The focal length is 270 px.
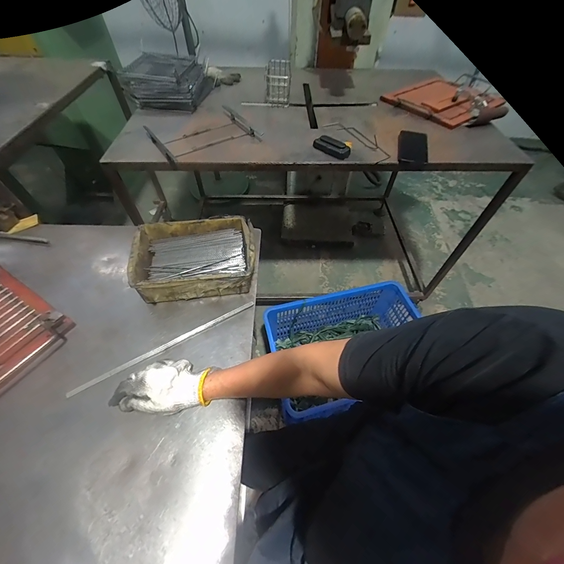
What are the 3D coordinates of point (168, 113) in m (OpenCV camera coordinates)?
(-0.384, -0.569, 0.914)

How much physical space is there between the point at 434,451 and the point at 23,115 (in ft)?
3.835

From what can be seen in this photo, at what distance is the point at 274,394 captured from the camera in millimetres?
408

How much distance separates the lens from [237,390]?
419mm

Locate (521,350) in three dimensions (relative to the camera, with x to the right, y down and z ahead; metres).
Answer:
(0.161, 0.046, 0.182)

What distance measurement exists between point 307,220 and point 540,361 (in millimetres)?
1717

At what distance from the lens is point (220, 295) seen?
0.592 m

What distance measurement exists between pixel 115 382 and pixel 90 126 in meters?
1.607

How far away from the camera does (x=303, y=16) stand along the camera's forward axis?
1.048 metres

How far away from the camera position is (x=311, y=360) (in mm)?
369

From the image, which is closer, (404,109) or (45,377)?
(45,377)

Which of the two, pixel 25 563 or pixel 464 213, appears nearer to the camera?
pixel 25 563

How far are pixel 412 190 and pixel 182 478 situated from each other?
2009 millimetres

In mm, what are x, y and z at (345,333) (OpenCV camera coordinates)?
(286, 231, 1212)

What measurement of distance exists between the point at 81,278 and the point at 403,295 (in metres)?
1.071

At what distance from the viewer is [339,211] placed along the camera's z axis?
160.0cm

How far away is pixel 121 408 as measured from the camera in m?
0.442

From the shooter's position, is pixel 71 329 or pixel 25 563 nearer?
pixel 25 563

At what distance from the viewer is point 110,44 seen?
1488mm

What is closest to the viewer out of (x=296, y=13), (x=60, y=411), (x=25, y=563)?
(x=25, y=563)

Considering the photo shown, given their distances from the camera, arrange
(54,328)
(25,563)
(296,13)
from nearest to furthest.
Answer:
(25,563)
(54,328)
(296,13)

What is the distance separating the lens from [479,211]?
159.9 centimetres

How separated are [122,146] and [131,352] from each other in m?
0.596
